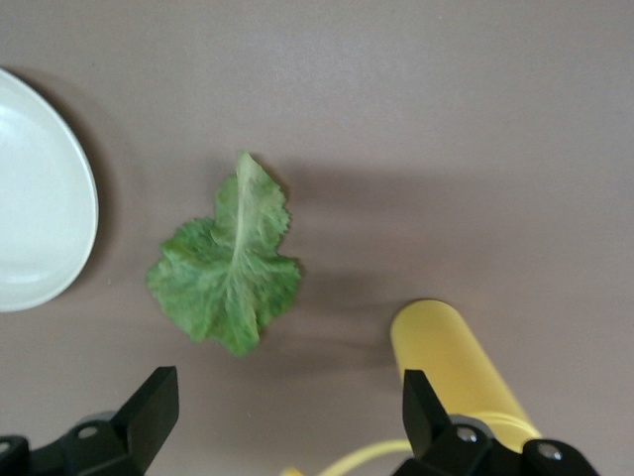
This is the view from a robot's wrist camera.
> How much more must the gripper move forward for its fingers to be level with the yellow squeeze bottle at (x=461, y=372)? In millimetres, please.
Approx. 49mm.
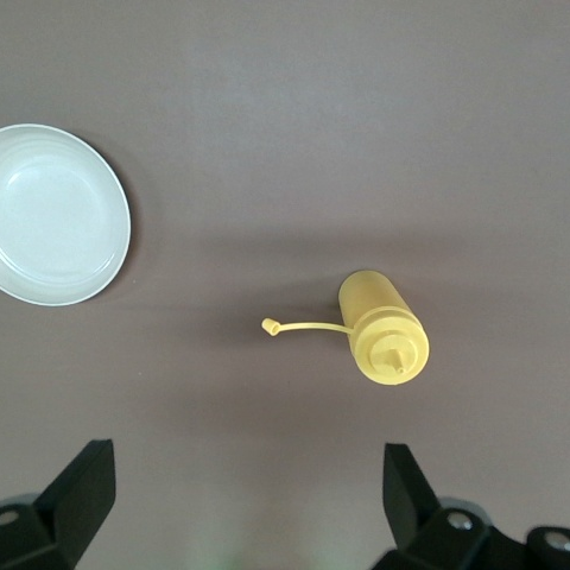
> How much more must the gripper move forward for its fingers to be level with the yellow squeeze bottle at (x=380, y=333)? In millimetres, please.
Approx. 188mm.
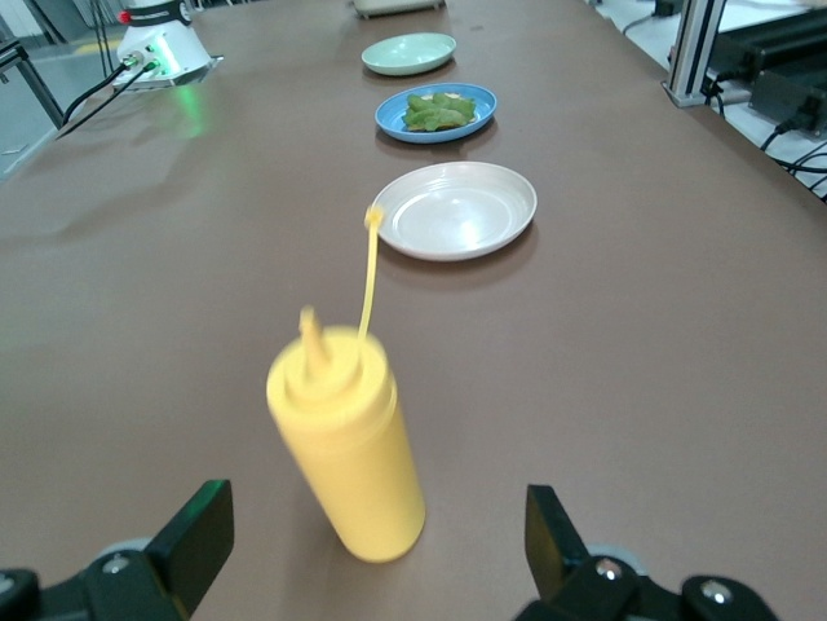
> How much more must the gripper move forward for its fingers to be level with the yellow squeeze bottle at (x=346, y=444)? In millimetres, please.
Approx. 61mm.
